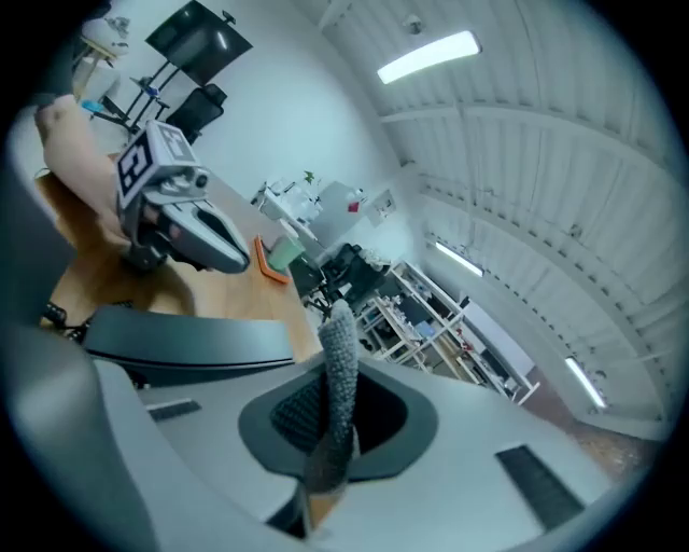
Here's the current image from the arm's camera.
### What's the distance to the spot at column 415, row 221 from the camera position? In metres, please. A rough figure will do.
3.5 m.

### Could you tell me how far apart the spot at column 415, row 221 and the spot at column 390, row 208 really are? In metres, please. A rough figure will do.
0.9 m.

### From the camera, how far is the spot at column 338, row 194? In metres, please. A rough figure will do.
2.2 m.

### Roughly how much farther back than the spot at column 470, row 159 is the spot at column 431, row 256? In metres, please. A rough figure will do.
2.7 m.

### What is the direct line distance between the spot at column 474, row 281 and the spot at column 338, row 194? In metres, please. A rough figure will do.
3.6 m.

